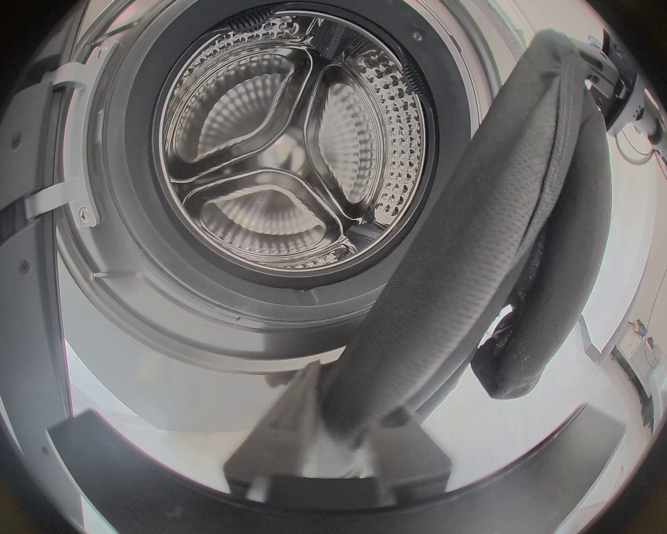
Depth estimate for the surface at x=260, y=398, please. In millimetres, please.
181 mm.

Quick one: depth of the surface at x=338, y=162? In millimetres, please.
395 mm.

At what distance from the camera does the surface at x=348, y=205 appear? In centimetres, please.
46.4 cm.

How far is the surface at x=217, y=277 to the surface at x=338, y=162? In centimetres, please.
38.1 cm.

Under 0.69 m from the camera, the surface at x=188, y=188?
Yep.

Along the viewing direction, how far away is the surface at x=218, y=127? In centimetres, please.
26.5 cm.

